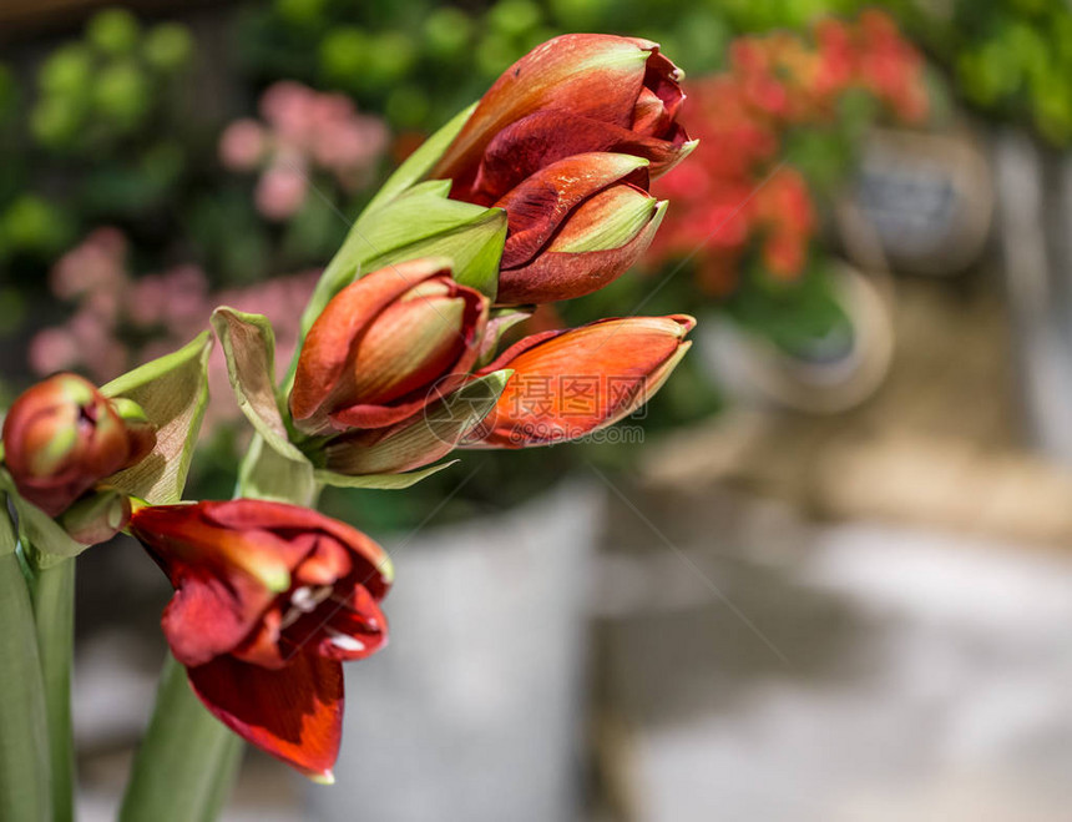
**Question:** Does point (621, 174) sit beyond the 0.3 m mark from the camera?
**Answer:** Yes

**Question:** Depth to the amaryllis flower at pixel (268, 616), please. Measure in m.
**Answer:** 0.575

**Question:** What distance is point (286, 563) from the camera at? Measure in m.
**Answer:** 0.576

